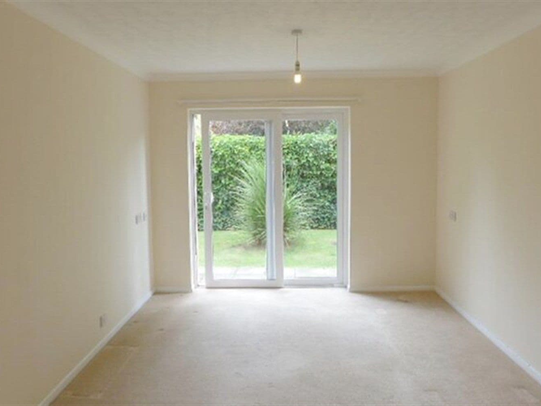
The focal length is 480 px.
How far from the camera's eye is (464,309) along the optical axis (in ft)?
14.1

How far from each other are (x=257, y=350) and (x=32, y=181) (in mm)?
1969

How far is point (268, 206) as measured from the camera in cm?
528

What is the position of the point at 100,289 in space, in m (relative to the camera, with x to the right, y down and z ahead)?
(-1.30, 0.66, 3.68)

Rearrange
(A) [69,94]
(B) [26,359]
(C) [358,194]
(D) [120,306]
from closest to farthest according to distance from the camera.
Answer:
(B) [26,359]
(A) [69,94]
(D) [120,306]
(C) [358,194]

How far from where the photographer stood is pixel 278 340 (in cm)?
378

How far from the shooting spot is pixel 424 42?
3658 mm

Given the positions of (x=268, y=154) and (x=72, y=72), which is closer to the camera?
(x=72, y=72)

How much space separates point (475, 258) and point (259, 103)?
2610mm

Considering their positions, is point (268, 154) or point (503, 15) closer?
point (503, 15)

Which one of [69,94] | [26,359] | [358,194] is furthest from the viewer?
[358,194]

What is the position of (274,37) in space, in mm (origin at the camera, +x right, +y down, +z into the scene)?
(27, -1206, 3471)

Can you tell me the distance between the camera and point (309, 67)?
462 centimetres

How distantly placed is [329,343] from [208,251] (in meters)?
2.07

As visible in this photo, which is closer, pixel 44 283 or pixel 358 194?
pixel 44 283

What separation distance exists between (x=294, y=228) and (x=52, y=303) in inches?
115

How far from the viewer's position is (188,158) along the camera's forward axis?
517 cm

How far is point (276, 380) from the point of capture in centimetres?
311

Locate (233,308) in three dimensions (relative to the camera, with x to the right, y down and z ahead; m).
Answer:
(-0.36, 1.02, 4.60)

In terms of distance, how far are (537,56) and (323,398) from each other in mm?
2501

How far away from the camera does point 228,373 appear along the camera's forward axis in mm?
3218

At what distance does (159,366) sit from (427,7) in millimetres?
2906

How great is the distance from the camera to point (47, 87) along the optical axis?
2.87 meters
